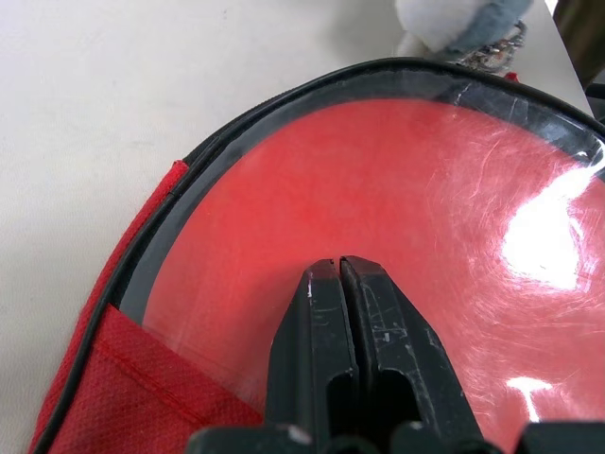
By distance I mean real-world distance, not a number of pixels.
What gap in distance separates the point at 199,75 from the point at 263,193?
0.241ft

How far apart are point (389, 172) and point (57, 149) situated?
0.380 ft

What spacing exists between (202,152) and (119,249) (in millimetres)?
37

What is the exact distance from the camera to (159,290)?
0.313 ft

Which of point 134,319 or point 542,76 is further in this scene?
point 542,76

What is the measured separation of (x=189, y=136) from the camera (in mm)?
138

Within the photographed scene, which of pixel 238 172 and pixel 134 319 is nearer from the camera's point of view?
pixel 134 319

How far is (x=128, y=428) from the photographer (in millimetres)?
80

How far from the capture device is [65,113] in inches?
5.41

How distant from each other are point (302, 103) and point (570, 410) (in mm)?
120

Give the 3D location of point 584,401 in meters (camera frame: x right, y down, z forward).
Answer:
(0.072, 0.043, 0.094)

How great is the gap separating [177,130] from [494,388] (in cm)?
13.2

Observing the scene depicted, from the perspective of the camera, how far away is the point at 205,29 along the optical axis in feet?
0.561

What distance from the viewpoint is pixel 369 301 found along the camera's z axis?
2.82 inches

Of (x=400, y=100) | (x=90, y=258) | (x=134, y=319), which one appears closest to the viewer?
(x=134, y=319)

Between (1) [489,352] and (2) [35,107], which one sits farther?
(2) [35,107]

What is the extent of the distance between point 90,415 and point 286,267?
57mm

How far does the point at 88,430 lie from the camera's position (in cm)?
7.9

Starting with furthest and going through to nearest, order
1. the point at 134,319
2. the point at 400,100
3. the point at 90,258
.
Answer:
1. the point at 400,100
2. the point at 90,258
3. the point at 134,319

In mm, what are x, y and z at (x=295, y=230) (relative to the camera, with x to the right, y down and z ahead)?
(-2, -1, 110)

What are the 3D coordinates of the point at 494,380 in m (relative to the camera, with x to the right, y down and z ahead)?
(0.050, 0.038, 0.095)

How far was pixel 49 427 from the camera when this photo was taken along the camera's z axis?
0.263 ft

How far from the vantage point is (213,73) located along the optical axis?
0.510 ft
